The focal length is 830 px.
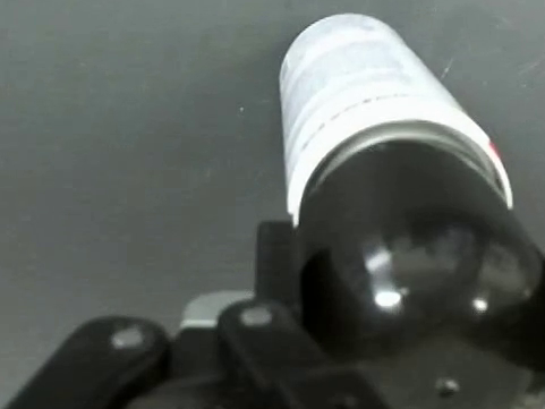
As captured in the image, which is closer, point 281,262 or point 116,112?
point 281,262

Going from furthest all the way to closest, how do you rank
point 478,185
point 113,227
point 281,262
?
point 113,227
point 478,185
point 281,262

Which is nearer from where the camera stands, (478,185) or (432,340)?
(432,340)

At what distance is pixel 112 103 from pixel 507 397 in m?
0.222

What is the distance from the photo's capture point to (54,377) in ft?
0.355

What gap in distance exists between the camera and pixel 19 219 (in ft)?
1.140

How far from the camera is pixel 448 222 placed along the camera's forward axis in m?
0.152

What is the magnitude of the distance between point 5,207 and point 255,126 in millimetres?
110

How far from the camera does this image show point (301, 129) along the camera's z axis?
21.8cm

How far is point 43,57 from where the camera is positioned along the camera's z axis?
323 millimetres

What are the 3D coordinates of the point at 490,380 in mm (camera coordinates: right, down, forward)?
(38, 31, 147)

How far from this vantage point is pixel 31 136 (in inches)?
13.17

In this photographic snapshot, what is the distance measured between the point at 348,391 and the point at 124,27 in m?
0.247

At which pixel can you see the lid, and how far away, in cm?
(425, 257), 14.7 cm

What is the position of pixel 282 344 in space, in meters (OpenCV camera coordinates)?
(0.001, 0.020, 0.117)

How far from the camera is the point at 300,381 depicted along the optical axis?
0.101 meters

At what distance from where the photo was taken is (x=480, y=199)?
6.46 inches
